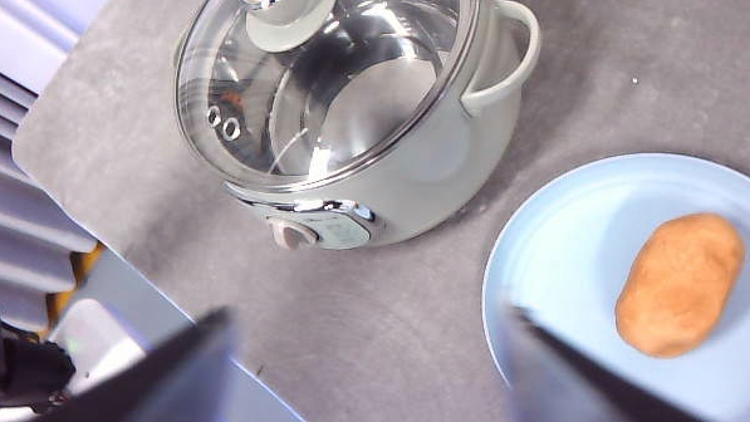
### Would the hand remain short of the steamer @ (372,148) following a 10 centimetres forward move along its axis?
Yes

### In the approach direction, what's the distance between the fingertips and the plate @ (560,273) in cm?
~23.9 centimetres

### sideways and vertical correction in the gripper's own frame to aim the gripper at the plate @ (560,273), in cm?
13.5 centimetres right / 11.5 centimetres down

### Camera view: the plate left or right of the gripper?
Right

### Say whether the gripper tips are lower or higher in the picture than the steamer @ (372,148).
Lower

